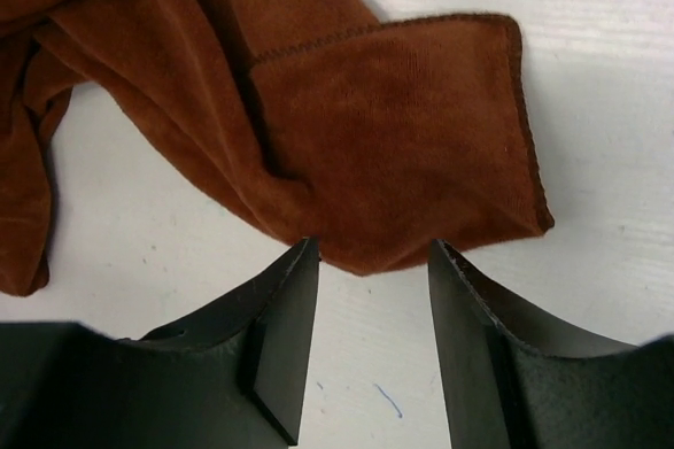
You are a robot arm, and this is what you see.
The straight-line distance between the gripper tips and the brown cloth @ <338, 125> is 6.2 cm.
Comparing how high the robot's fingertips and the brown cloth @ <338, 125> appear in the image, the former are lower.
